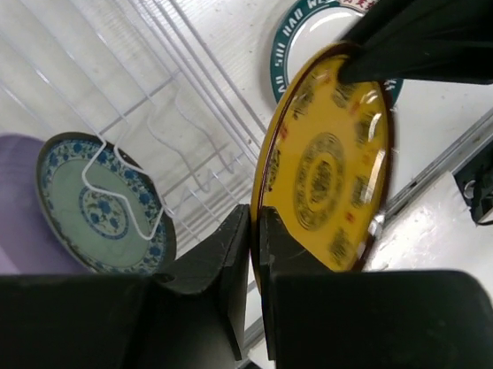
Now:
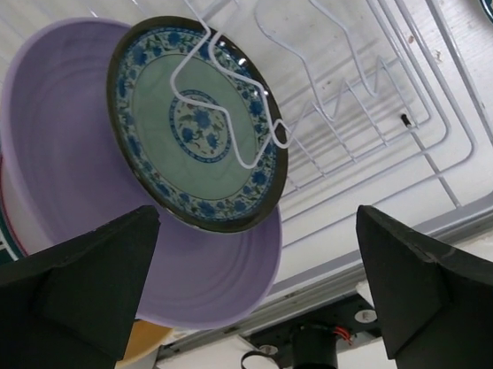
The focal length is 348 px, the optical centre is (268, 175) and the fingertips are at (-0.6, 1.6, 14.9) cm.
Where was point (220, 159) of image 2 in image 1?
[122, 237]
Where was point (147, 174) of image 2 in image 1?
[70, 245]
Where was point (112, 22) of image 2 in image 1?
[26, 136]
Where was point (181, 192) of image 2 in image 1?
[95, 261]
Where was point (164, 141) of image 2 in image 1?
[77, 222]
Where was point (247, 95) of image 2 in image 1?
[136, 189]
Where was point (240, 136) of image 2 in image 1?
[135, 219]
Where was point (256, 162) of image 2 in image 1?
[152, 235]
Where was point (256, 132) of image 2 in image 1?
[146, 217]
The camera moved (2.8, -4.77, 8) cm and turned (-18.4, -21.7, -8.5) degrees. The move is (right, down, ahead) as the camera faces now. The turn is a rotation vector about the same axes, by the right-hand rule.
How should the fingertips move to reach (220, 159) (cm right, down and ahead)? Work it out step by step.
Same point in image 1: (122, 237)
Lens distortion: small
Corrected for the turn = (122, 237) rotated by (18.4, 21.7, 8.5) degrees = (263, 112)
Disparity in y = 112 - 159 = -47 px
Pixels from centre = 112 - 175 = -63 px
Depth = (focal length * move down - pixels from centre * move ahead) / disparity = (348 * (-4.77) - (-63) * 8) / (-47) = (-1659.96 - (-504)) / (-47) = -1155.96 / (-47) = 24.6 cm
Right of the camera = (x - centre x) * depth / focal length = (220 - 268) * 24.6 / 348 = -3.4 cm
Down from the camera = (y - centre y) * depth / focal length = (159 - 175) * 24.6 / 348 = -1.1 cm
Offset = (right, down, depth) - fingertips = (-3.4, -1.1, 24.6) - (-0.6, 1.6, 14.9) = (-2.8, -2.7, 9.7) cm
Between the fingers? no
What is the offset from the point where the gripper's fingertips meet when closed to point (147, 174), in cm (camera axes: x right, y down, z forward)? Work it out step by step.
Same point in image 1: (70, 245)
Lens distortion: small
Corrected for the turn = (70, 245) rotated by (18.4, 21.7, 8.5) degrees = (221, 112)
Disparity in x = 221 - 147 = 74 px
Pixels from centre = 221 - 268 = -47 px
Depth = (focal length * move right - pixels from centre * move ahead) / disparity = (348 * 2.8 - (-47) * 8) / 74 = (974.4 - (-376)) / 74 = 1350.4 / 74 = 18.2 cm
Right of the camera = (x - centre x) * depth / focal length = (147 - 268) * 18.2 / 348 = -6.3 cm
Down from the camera = (y - centre y) * depth / focal length = (174 - 175) * 18.2 / 348 = -0.1 cm
Offset = (right, down, depth) - fingertips = (-6.3, -0.1, 18.2) - (-0.6, 1.6, 14.9) = (-5.7, -1.7, 3.3) cm
Between the fingers? no
